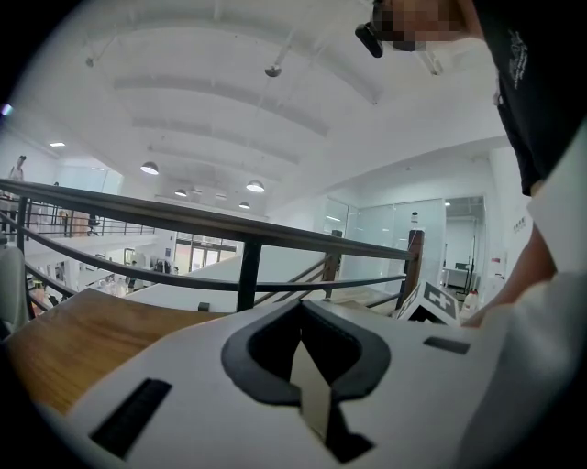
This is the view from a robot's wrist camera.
The distance between the lens and point (x=315, y=214) is 12.4 feet.
Point (x=198, y=206) lies at roughly 18.5 feet from the camera.
The camera sees point (x=254, y=170) at a depth of 16.7 feet.
